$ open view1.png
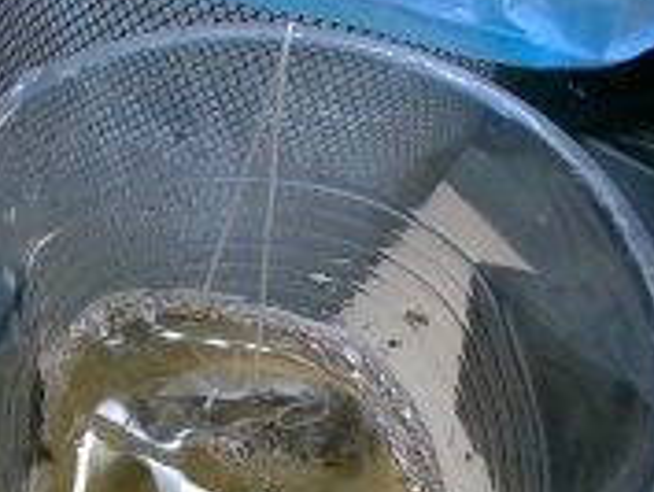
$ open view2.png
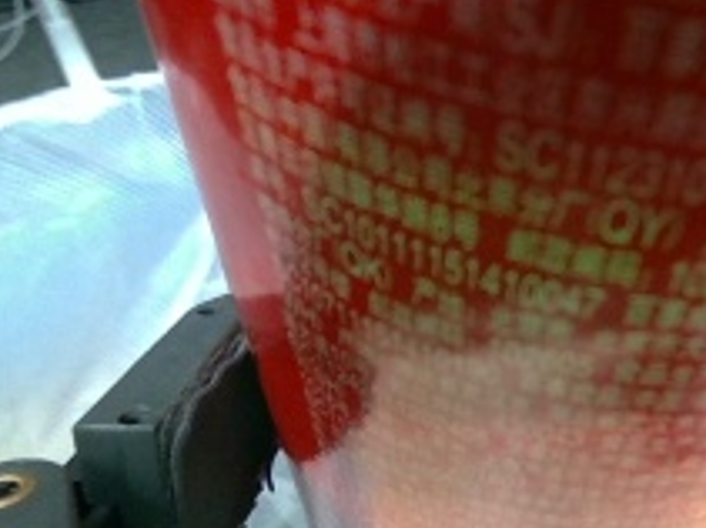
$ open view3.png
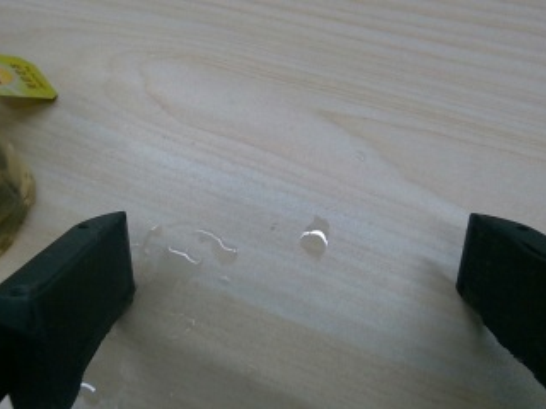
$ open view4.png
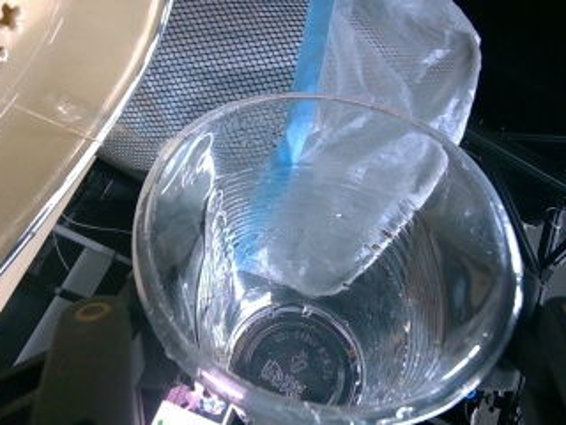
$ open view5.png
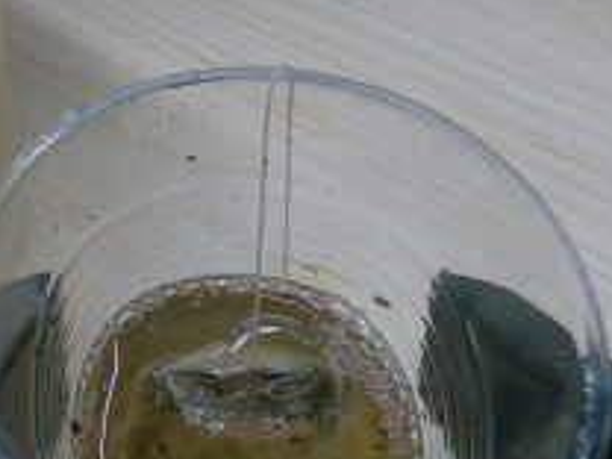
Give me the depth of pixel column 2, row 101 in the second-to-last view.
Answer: The camera is 0.10 meters from pixel column 2, row 101 in the second-to-last view.
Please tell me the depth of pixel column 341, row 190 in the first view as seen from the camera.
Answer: Somewhere near 0.14 meters.
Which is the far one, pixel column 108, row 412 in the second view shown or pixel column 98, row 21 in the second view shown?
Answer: It's pixel column 98, row 21 in the second view shown.
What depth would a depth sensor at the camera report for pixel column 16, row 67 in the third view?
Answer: It's about 0.13 meters away.
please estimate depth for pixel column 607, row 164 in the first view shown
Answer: About 1.92 meters from the camera.
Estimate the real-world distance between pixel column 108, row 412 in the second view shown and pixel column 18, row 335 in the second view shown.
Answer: I get 0.28 meters.
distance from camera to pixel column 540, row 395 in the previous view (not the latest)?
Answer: That's 0.07 meters.
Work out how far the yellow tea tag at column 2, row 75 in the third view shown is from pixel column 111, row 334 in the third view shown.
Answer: My estimate is 0.10 meters.
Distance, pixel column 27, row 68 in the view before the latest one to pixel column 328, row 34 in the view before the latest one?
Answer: About 0.16 meters.
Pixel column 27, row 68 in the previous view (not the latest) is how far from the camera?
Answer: The camera is 0.11 meters from pixel column 27, row 68 in the previous view (not the latest).
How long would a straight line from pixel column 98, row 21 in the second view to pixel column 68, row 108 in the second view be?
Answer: roughly 1.77 meters
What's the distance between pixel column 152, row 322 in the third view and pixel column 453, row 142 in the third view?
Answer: Roughly 0.11 meters.
